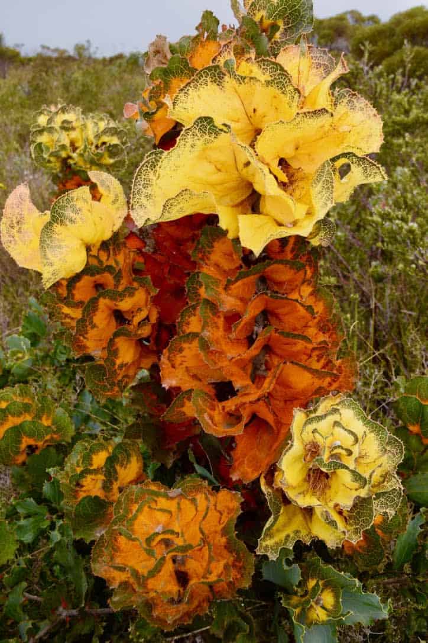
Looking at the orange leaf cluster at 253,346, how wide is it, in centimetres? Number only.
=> 15.9
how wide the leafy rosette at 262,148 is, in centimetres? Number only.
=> 19.9
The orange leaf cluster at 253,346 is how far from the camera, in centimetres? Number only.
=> 64.5
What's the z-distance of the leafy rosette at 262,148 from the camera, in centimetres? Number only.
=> 57.7
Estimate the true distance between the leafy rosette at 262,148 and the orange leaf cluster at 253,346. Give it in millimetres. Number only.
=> 167
